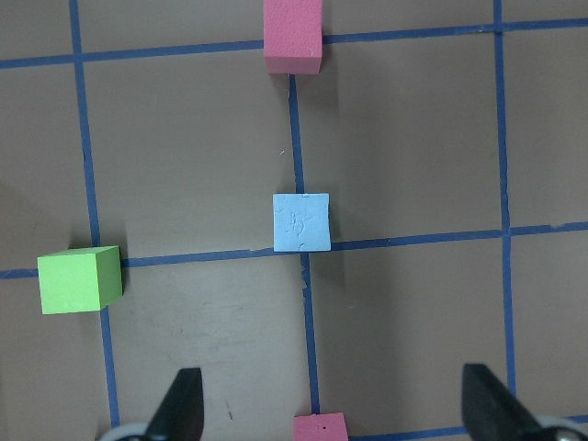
Based on the wrist camera, what up or down move of the end effector aligns it with the pink cube at (315, 427) in mm? Leave out the unit. Positive means up. -> -214
How far must the end effector move forward until its tips are level with the block at (80, 279) in mm? Leave out the unit. -> 271
For alignment with the block at (80, 279), is a left correction of the hand required? (yes/no) -> Yes.
Along the gripper's pointing direction, how far is the fingertip plane from the pink cube at (315, 427) in mm? Leave out the unit. -> 306
